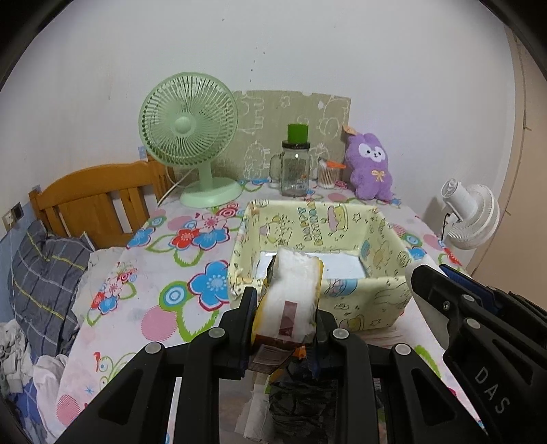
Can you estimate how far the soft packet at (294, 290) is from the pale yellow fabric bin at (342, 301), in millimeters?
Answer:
around 123 millimetres
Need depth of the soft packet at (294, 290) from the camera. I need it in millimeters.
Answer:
around 86 millimetres
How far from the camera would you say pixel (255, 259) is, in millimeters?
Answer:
around 299 millimetres
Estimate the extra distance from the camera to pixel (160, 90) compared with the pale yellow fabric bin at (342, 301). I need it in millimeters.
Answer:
around 103 millimetres
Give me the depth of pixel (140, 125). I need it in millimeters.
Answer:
around 328 millimetres
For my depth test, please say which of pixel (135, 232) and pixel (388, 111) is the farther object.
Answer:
pixel (135, 232)
